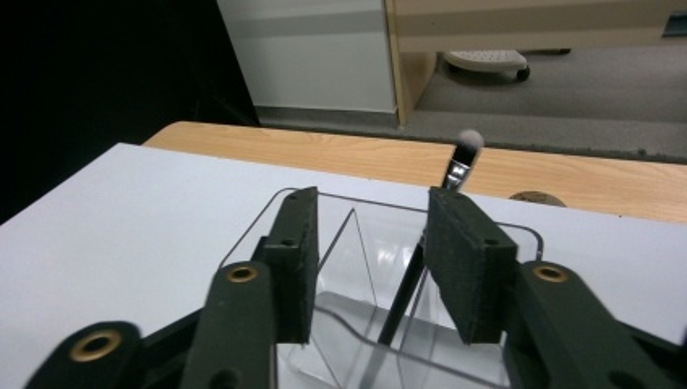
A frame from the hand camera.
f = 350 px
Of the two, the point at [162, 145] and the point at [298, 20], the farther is the point at [298, 20].
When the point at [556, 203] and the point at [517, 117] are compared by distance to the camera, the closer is the point at [556, 203].
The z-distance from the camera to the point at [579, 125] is 1.29 m.
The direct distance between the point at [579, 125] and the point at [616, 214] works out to 1.24 m.
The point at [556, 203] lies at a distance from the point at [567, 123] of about 1.25 m.
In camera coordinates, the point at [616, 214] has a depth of 0.28 m.
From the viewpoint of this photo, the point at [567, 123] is 1.32 m away.
